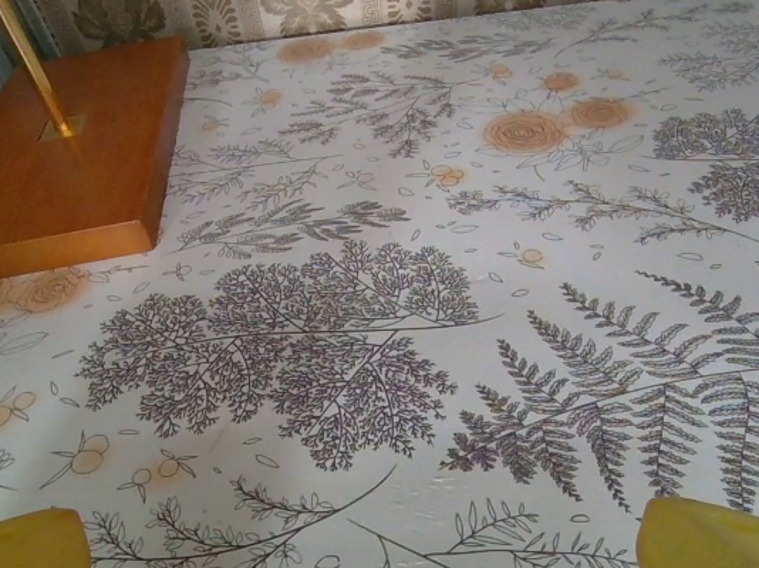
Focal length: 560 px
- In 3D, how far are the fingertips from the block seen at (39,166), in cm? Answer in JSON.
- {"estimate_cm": 28.2}
